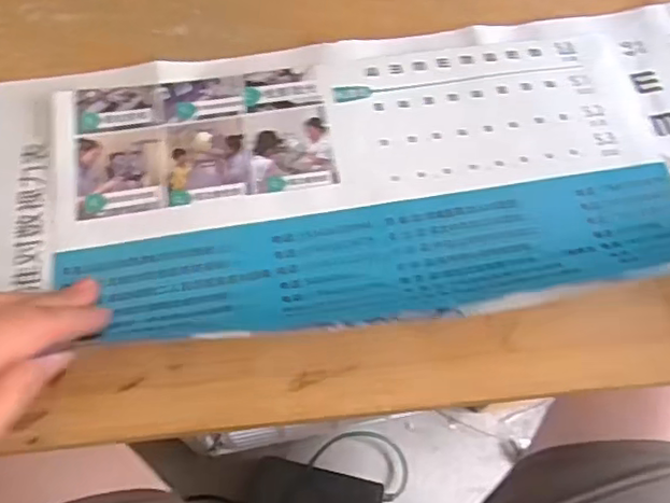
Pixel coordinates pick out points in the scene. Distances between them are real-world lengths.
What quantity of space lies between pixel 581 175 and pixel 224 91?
0.21 m

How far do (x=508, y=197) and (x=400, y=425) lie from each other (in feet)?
2.20

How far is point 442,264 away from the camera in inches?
13.16

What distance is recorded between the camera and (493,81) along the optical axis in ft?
1.24

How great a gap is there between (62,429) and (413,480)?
0.72 metres

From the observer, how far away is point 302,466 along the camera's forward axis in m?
0.88

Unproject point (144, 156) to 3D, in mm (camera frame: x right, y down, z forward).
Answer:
(-105, -53, 354)

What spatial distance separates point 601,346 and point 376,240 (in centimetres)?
12.4

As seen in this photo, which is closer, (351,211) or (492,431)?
(351,211)

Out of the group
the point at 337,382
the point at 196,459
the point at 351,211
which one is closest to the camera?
the point at 337,382

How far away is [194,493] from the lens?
2.874 feet

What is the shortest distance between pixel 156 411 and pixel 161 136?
14.7cm

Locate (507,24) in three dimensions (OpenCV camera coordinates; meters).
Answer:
(0.111, -0.146, 0.400)

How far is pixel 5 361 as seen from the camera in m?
0.26

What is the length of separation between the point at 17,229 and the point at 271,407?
0.16 metres

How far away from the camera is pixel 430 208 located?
350 mm

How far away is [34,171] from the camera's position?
353mm

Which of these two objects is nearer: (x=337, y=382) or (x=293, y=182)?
(x=337, y=382)

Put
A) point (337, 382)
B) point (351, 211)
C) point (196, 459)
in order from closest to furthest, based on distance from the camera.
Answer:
point (337, 382)
point (351, 211)
point (196, 459)

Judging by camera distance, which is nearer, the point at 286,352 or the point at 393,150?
the point at 286,352

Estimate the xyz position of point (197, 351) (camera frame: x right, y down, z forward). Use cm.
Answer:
(-6.5, 4.7, 31.6)

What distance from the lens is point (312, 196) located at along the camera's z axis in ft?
1.15

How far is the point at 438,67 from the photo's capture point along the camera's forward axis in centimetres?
38.2
